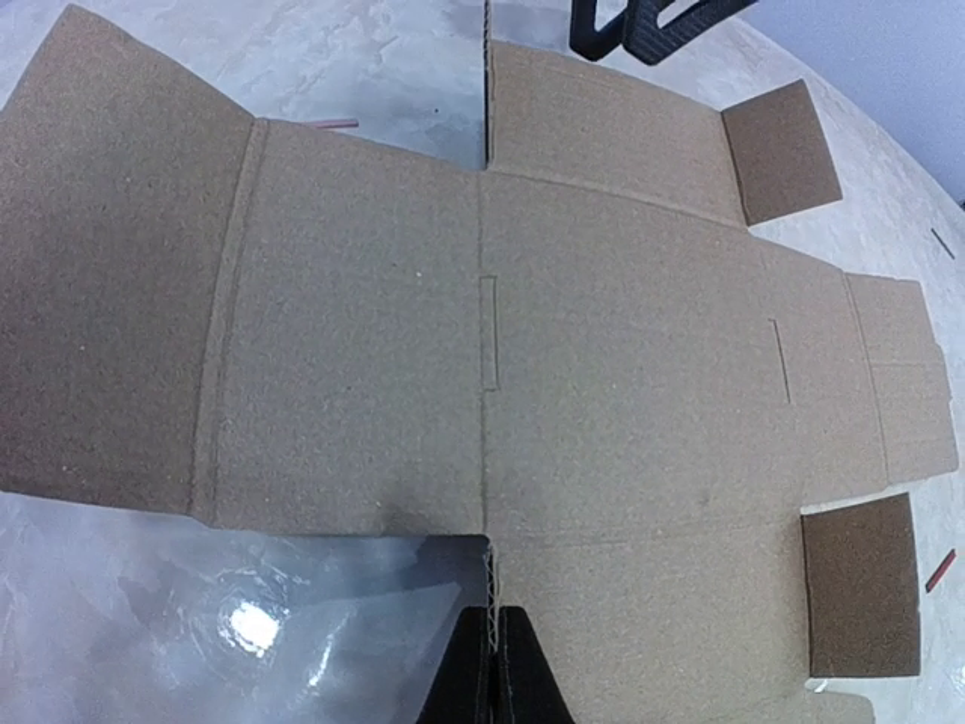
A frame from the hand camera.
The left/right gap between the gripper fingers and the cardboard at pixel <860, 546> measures 4.5 in right.
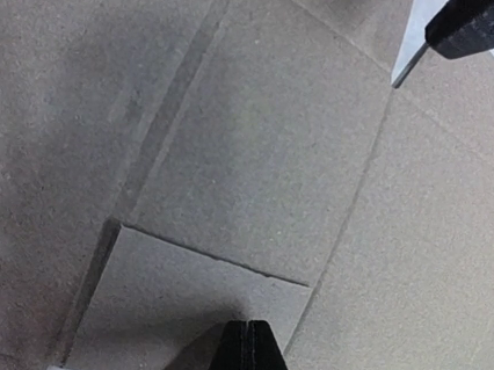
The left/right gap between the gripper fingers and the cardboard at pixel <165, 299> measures 0.7 in left.
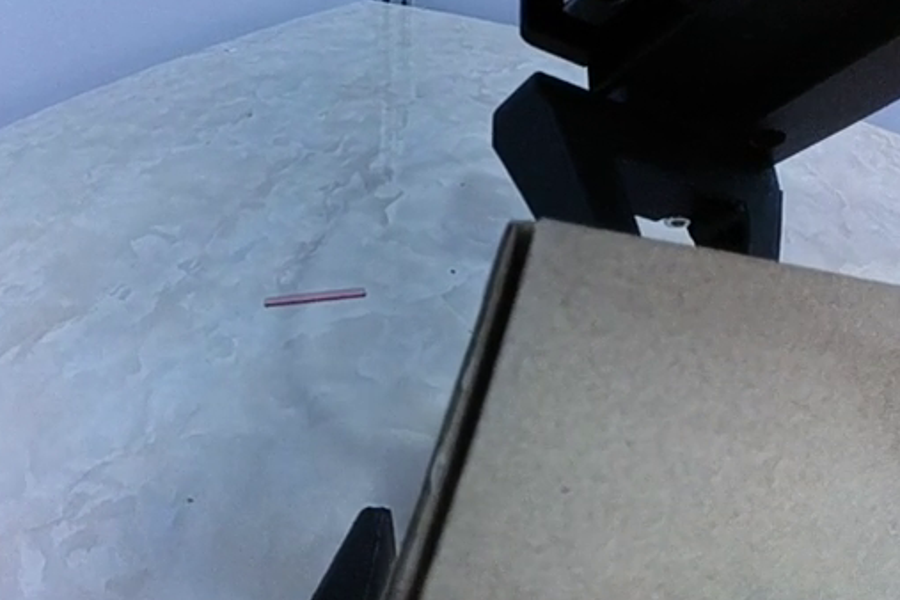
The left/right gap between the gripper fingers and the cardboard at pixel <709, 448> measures 0.9 in right.
